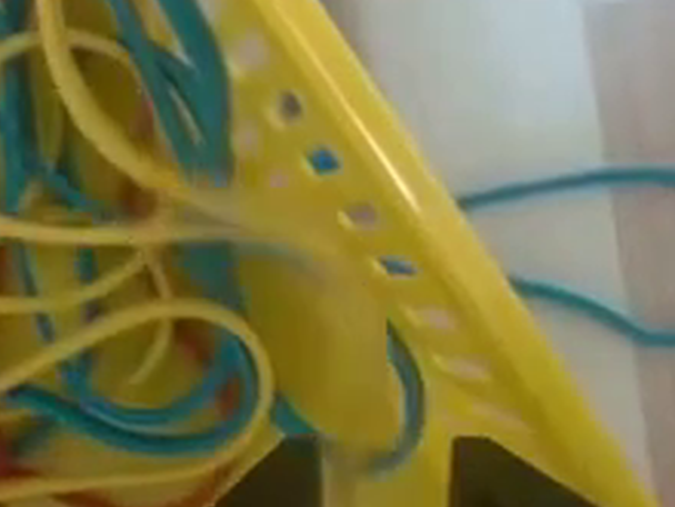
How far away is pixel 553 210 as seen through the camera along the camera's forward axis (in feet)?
0.509

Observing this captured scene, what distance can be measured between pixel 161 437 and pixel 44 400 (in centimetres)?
1.7

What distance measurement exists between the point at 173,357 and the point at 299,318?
0.019 meters

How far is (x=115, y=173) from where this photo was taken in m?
0.135

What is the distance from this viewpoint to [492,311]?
9.4cm

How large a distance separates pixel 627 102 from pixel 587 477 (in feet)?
0.247

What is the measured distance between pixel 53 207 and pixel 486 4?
0.070m

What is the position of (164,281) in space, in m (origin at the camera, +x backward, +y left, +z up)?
(-0.137, 0.024, -0.004)

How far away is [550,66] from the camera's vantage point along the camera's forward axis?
15.3cm

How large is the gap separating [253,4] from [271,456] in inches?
1.72

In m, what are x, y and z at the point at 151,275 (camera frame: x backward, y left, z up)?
(-0.139, 0.026, -0.003)

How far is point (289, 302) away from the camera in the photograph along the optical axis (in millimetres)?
141

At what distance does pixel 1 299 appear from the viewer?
0.131m

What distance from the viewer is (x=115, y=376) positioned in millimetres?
142

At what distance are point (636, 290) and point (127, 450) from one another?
0.082 meters

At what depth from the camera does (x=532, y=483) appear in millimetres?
92

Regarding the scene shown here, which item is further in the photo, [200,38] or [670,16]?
[670,16]

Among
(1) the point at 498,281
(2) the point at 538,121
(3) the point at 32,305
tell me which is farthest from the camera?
(2) the point at 538,121

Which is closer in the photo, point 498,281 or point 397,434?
point 498,281

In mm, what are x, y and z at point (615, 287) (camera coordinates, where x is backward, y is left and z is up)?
(-157, -43, -5)

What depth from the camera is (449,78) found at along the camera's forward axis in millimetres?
151

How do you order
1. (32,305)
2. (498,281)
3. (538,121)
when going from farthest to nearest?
1. (538,121)
2. (32,305)
3. (498,281)
